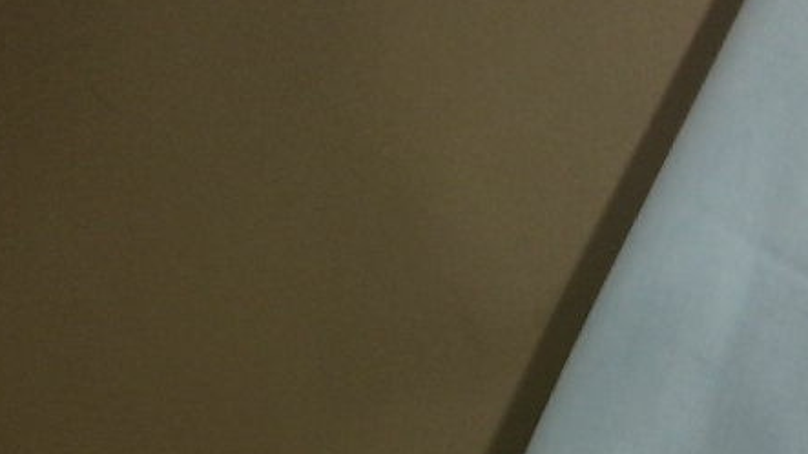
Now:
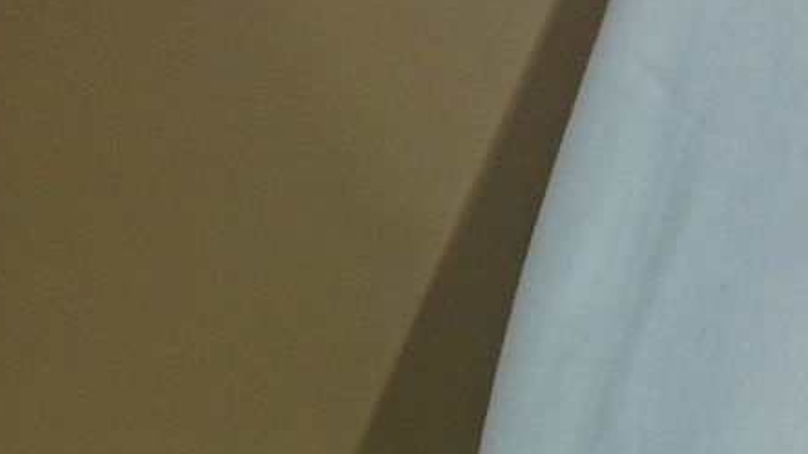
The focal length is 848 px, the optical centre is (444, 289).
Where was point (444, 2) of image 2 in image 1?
[499, 184]
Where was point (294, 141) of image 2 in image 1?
[321, 338]
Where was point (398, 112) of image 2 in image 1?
[442, 307]
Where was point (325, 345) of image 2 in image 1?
out of view
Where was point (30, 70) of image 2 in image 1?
[23, 252]
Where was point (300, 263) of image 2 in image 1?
out of view
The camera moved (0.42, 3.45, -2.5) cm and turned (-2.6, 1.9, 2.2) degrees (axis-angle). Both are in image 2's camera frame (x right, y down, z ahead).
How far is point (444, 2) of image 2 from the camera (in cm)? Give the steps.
Same point in image 1: (499, 184)
Lens distortion: small
Without the rotation = (499, 184) rotated by (2.6, -1.9, -2.2) degrees = (466, 143)
Disparity in y = 143 − 2 = 141 px
Pixels from centre = 143 − 289 = -146 px
Depth = (focal length × move down − pixels from centre × move ahead) ÷ disparity = (848 × 3.45 − (-146) × (-2.5)) ÷ 141 = (2925.6 − 365) ÷ 141 = 2560.6 ÷ 141 = 18.2 cm
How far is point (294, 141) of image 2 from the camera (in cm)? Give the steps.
Same point in image 1: (321, 338)
Lens distortion: small
Without the rotation = (321, 338) rotated by (2.6, -1.9, -2.2) degrees = (294, 305)
Disparity in y = 305 − 141 = 164 px
Pixels from centre = 305 − 289 = 16 px
Depth = (focal length × move down − pixels from centre × move ahead) ÷ disparity = (848 × 3.45 − 16 × (-2.5)) ÷ 164 = (2925.6 − (-40)) ÷ 164 = 2965.6 ÷ 164 = 18.1 cm
